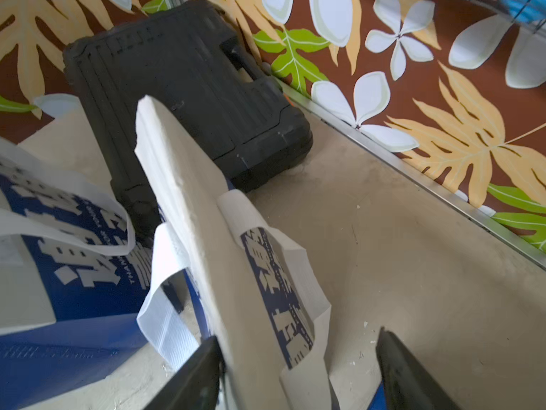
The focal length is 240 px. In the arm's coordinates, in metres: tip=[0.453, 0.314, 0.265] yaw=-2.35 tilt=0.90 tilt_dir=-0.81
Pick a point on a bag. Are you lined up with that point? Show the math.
Bag: pixel (56, 265)
Going straight down, the gripper lands at: (299, 346)
Offset right in the image ≈ -0.191 m
Offset up in the image ≈ 0.048 m
Image right, in the arm's axes = (cos(yaw), sin(yaw)) = (cos(-2.35), sin(-2.35)) = (-0.703, -0.711)
Image up, in the arm's axes = (-sin(yaw), cos(yaw)) = (0.711, -0.703)
Move = offset right · image right + offset up · image up = -0.191 · (-0.703, -0.711) + 0.048 · (0.711, -0.703) = (0.168, 0.102) m
Target = tip + move = (0.453, 0.314) + (0.168, 0.102) = (0.621, 0.416) m
Distance to move = √(0.168² + 0.102²) = 0.197 m
Lined up (within 0.02 m)? 0.197 ≥ 0.02, so no
